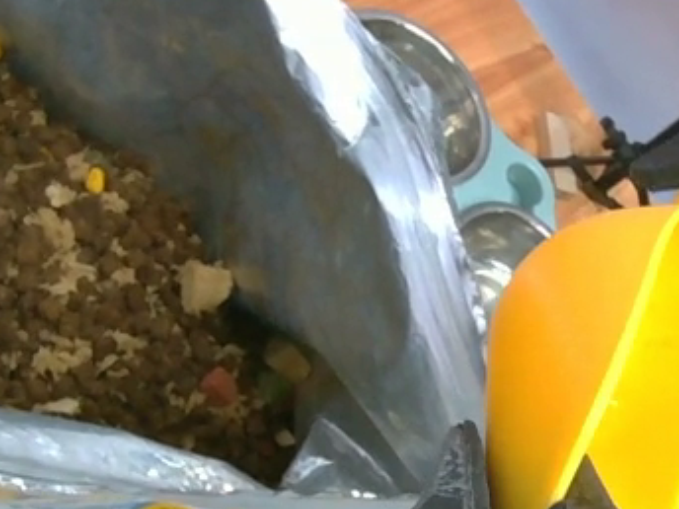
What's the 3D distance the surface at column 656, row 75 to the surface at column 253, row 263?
About 596 millimeters

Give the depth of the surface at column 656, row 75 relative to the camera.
About 786 millimeters

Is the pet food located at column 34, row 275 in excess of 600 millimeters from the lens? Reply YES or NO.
NO

